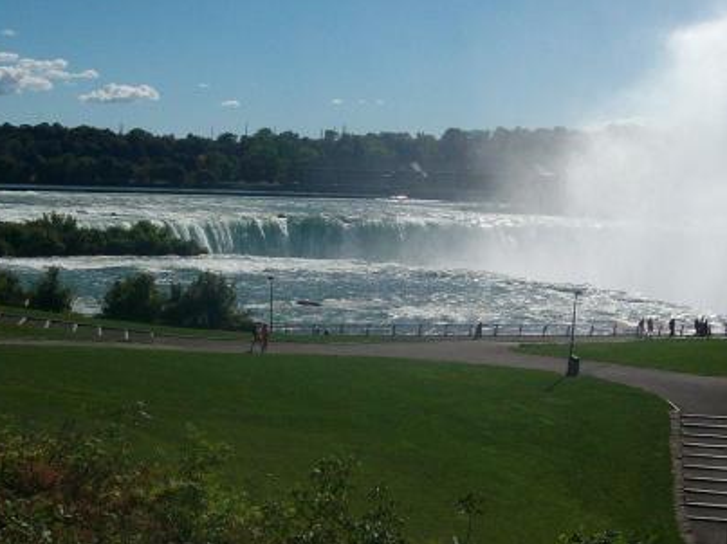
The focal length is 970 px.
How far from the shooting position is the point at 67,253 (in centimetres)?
7141

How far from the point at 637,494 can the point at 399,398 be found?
6.37 metres

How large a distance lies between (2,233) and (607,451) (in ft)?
186

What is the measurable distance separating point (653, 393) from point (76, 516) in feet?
64.8

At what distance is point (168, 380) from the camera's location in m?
23.4

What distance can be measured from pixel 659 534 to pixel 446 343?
28820 millimetres

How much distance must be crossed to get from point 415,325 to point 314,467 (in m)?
33.9

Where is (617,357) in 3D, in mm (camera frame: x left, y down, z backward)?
(-8645, 2916, -33006)

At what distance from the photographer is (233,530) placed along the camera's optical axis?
11485 mm

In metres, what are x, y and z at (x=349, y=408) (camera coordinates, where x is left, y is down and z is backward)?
(0.34, 3.22, -22.99)

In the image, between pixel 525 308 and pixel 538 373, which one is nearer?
pixel 538 373

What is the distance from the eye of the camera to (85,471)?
42.4 feet

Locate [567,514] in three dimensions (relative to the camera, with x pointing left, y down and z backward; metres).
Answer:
(-3.89, 4.63, -18.55)

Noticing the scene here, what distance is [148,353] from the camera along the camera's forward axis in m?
27.3

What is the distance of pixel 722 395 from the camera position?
90.1 feet

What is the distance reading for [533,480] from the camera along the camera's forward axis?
20.2 metres

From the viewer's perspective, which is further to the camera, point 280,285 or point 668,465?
point 280,285

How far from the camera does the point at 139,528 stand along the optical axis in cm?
1131

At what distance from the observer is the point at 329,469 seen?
12364 mm

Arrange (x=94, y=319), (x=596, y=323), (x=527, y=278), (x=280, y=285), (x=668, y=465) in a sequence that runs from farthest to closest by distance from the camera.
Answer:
(x=527, y=278), (x=280, y=285), (x=596, y=323), (x=94, y=319), (x=668, y=465)

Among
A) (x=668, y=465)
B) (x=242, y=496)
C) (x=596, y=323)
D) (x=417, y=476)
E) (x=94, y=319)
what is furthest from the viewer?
(x=596, y=323)

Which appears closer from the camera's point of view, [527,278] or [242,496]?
[242,496]

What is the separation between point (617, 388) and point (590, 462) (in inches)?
245
